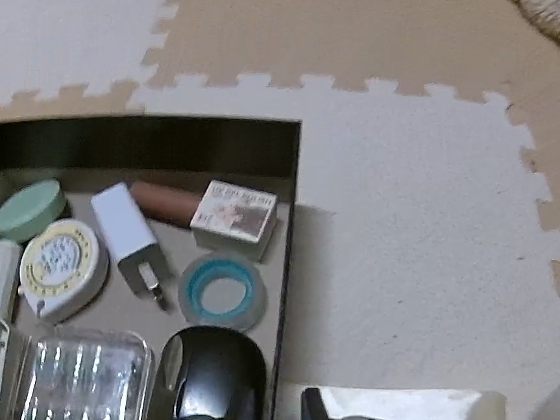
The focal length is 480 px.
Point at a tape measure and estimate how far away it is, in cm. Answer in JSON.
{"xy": [63, 260], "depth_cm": 24.4}
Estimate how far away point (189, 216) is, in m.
0.259
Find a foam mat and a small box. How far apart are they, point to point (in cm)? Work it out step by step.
Foam mat: at (401, 192), depth ≈ 28.9 cm
Small box: at (235, 211), depth ≈ 25.3 cm
Offset across the image ≈ 10.0 cm
Depth offset = 28.9 − 25.3 = 3.6 cm
Distance = √(offset across the image² + depth offset²) = √(10.0² + 3.6²) = 10.6 cm
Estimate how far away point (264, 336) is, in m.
0.242
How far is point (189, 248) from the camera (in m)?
0.267
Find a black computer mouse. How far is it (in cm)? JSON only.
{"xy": [216, 374], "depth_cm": 20.6}
